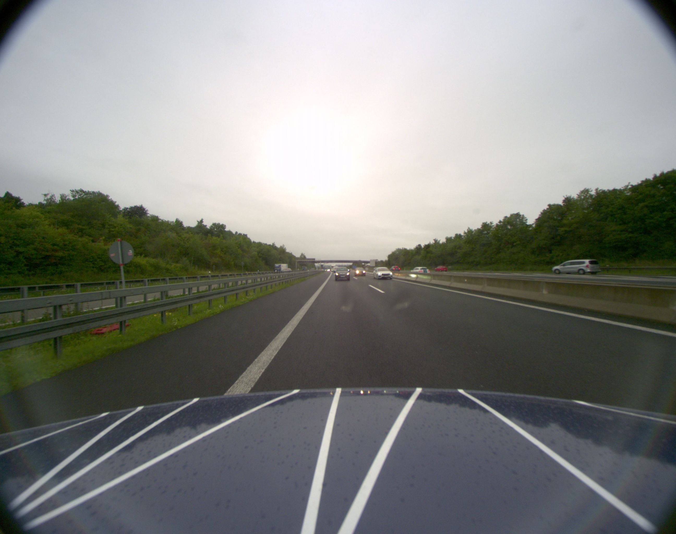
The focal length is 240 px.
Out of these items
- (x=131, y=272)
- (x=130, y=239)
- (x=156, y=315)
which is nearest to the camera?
(x=156, y=315)

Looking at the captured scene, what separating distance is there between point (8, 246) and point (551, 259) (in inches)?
2465

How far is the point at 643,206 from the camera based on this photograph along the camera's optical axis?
97.4 feet

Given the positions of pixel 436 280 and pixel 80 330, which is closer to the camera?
pixel 80 330

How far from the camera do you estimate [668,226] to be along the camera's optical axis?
96.5ft

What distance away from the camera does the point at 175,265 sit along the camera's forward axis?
32.6 meters

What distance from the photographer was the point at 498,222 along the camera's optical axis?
5512cm

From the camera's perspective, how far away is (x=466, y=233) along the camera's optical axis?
217ft

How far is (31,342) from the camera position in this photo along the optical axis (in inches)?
152

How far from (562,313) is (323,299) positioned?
9252mm

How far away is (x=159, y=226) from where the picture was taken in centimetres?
5918

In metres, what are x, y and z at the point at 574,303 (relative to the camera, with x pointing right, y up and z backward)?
(7.55, -1.09, -7.61)

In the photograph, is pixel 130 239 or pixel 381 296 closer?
pixel 381 296

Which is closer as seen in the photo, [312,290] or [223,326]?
[223,326]

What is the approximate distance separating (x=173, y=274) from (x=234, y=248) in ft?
160

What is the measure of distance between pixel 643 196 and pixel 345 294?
4317cm

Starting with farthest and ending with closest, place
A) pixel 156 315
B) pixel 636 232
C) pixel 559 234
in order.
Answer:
pixel 559 234 → pixel 636 232 → pixel 156 315

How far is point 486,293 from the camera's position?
39.3 feet

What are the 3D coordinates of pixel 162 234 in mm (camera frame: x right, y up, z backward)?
(-46198, 9191, -61989)

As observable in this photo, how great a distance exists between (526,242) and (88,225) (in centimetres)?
8843

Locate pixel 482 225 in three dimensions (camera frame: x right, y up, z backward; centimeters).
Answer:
(3724, 1157, -6182)

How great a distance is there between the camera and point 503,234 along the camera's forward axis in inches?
2187

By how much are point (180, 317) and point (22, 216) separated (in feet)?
69.1
